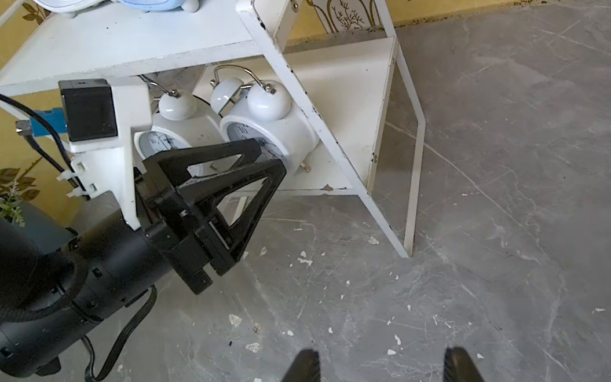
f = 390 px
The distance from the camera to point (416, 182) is 20.7 in.
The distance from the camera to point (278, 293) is 21.4 in.
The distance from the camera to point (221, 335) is 21.8 in.
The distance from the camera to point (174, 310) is 23.9 in.
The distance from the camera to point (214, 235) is 10.2 in.
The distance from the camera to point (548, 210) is 16.9 in.
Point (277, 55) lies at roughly 9.5 in from the camera.
